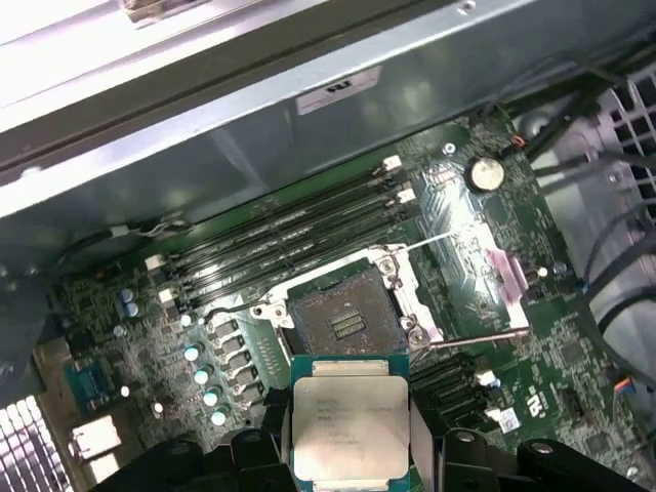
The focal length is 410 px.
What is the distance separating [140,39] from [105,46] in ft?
0.08

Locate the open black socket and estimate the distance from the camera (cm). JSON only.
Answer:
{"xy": [342, 323], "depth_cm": 24.6}

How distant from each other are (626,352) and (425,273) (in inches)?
5.84

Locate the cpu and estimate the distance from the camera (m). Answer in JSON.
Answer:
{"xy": [350, 420], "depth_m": 0.144}

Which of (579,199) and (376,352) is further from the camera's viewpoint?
(579,199)

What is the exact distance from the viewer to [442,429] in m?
0.11

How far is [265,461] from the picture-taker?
9.6cm

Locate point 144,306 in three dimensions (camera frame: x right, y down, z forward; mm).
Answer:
(-113, 34, 247)

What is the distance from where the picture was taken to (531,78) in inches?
9.38

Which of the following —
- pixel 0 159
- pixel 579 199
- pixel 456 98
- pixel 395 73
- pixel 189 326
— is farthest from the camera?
pixel 579 199

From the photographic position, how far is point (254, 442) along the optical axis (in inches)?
4.17

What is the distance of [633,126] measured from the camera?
0.24 m

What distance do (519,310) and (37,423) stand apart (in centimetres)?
27.9

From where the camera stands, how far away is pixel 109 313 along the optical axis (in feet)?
0.81

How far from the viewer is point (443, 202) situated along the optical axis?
25.1cm

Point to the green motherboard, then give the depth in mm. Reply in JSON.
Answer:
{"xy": [482, 247], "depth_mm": 250}

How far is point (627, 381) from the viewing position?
233mm

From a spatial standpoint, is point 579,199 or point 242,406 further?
point 579,199

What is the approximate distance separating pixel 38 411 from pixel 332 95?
0.21 metres

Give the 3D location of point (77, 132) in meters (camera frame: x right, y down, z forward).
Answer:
(-0.061, -0.029, 0.097)
